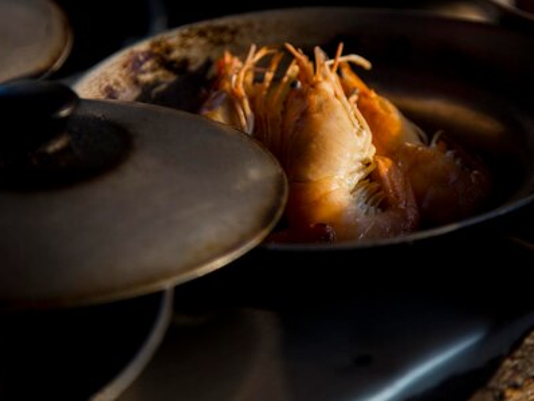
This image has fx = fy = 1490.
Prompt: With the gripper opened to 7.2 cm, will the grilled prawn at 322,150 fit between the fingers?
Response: Yes

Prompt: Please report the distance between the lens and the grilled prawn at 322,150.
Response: Roughly 65.5 cm

